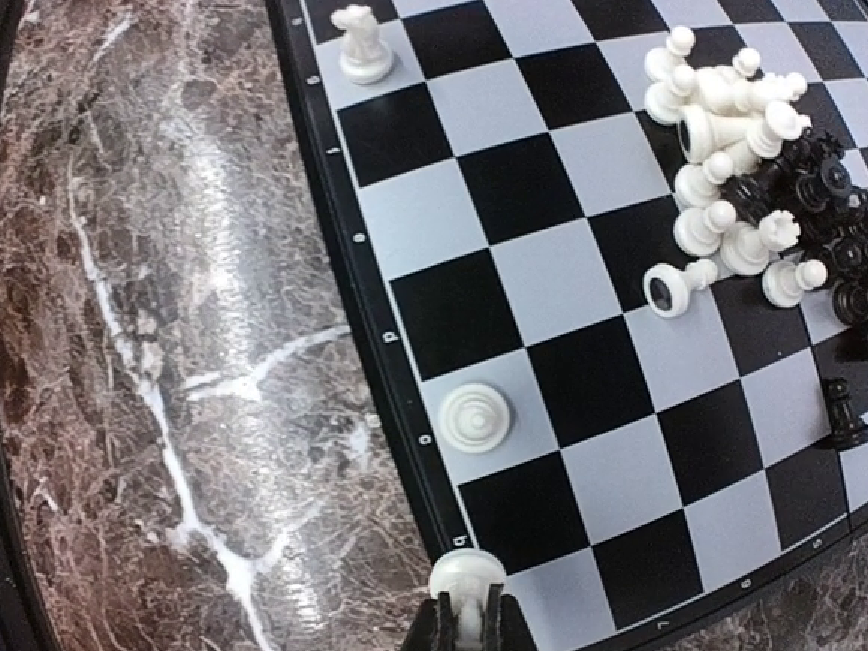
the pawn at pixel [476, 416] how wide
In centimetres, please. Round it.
About 2 centimetres across.
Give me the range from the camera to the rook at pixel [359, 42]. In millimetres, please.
137 millimetres.
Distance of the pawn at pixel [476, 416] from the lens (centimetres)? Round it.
Approximately 14 centimetres.
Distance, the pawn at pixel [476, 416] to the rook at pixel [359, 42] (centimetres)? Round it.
It's about 12 centimetres.
